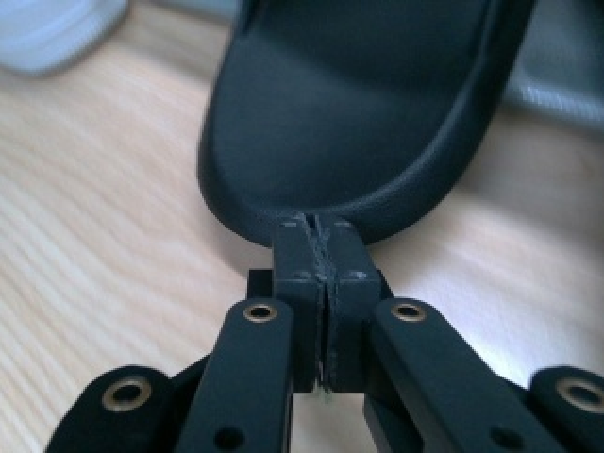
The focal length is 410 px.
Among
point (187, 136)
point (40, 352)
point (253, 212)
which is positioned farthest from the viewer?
point (187, 136)

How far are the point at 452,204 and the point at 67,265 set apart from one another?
0.472ft

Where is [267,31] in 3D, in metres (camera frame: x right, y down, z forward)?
(-0.014, -0.078, 0.163)

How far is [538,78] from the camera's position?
15.0 centimetres

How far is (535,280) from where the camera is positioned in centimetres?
12.0

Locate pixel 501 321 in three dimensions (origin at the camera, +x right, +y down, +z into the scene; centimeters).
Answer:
(5.5, 2.6, 11.6)

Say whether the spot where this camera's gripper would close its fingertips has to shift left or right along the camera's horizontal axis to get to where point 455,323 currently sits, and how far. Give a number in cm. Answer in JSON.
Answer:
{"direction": "right", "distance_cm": 4.1}

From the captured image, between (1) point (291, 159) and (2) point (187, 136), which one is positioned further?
(2) point (187, 136)

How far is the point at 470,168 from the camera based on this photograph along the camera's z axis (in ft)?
0.467

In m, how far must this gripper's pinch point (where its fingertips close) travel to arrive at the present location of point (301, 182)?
0.019

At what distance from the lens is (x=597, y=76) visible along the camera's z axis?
14.5 cm

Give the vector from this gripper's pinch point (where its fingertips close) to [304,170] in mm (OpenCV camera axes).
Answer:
(-1, -22, 6)

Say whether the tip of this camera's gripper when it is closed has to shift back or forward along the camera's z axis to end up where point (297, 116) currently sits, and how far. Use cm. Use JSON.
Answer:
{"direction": "forward", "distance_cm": 2.4}

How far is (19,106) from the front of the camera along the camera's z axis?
0.215 meters

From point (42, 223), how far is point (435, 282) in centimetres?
15.8

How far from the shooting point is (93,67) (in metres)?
0.220

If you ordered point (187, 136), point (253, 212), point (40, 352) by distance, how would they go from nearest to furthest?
1. point (253, 212)
2. point (40, 352)
3. point (187, 136)

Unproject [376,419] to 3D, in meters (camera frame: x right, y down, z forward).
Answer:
(0.013, 0.034, 0.073)

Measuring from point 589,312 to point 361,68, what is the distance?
0.322 feet

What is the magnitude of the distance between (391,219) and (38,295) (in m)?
0.135

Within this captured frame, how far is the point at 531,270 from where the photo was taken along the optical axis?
0.400 feet

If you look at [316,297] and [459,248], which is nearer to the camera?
[316,297]

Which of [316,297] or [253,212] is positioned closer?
[316,297]

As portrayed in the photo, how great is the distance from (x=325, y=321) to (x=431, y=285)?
2.24 inches

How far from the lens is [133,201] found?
165 mm

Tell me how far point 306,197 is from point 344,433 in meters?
0.064

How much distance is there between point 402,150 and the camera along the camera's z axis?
10.8cm
